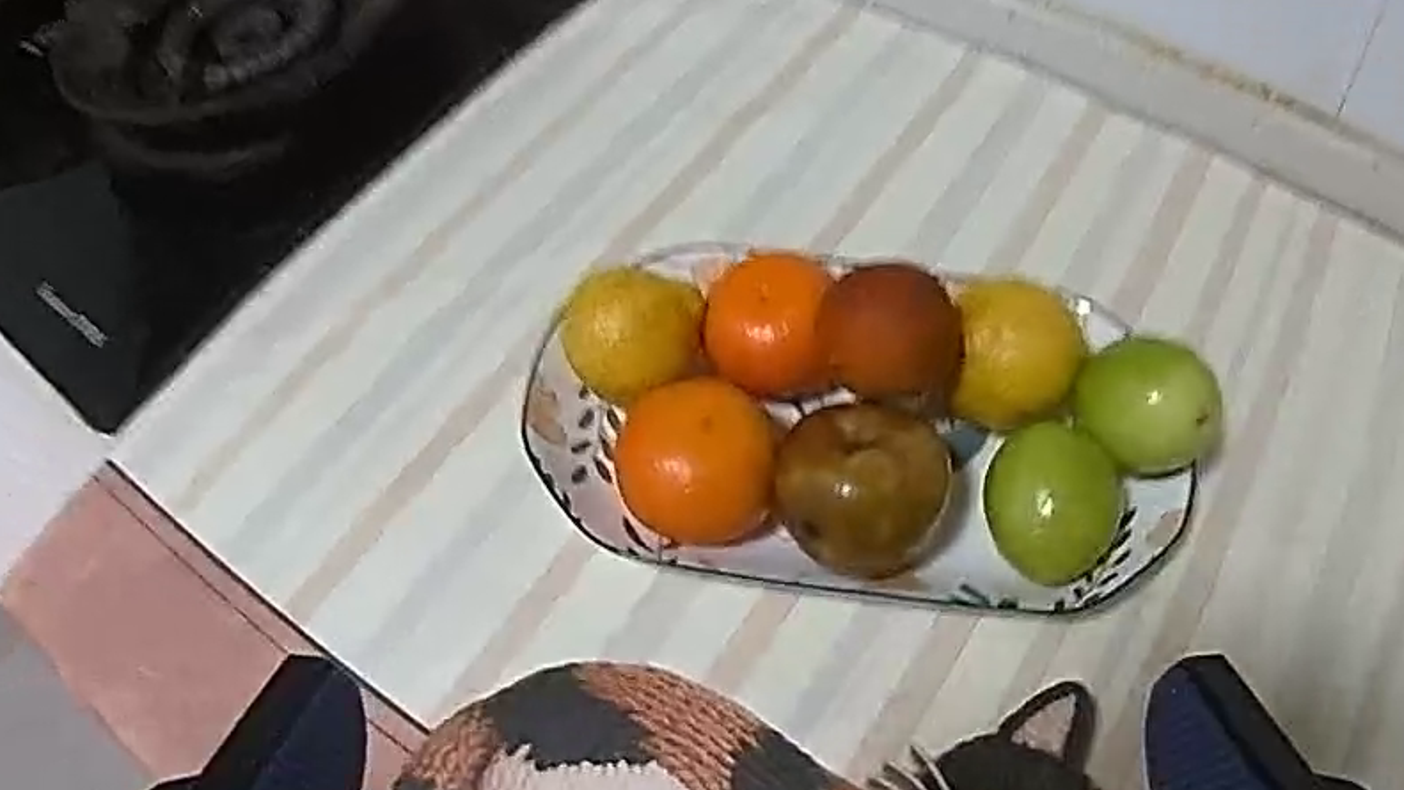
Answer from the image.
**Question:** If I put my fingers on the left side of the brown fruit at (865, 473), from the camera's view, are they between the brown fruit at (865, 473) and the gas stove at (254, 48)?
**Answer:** yes

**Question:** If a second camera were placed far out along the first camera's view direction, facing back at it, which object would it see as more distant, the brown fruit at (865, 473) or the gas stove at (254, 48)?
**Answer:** the brown fruit

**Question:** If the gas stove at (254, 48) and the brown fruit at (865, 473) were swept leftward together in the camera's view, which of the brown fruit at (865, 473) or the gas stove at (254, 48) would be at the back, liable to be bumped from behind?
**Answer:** the brown fruit

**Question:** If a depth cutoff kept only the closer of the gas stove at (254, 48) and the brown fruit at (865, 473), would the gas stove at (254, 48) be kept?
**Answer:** no

